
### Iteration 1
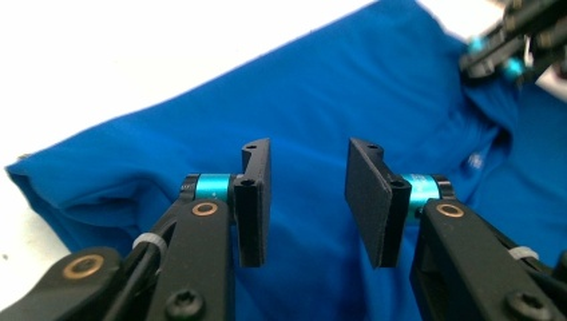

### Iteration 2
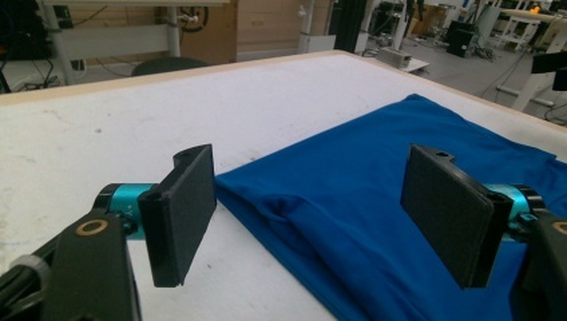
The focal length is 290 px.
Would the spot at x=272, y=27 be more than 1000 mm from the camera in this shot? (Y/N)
Y
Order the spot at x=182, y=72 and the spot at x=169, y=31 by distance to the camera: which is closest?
the spot at x=182, y=72
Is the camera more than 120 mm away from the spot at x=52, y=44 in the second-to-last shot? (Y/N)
Y
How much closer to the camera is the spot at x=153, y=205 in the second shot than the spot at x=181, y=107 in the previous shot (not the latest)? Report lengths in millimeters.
96 mm
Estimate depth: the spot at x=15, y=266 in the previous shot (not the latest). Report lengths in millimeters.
approximately 105 mm
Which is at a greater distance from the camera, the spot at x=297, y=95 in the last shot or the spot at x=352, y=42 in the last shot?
the spot at x=352, y=42 in the last shot
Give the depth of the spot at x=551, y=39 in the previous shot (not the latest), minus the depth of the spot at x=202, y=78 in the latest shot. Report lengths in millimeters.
-223 mm
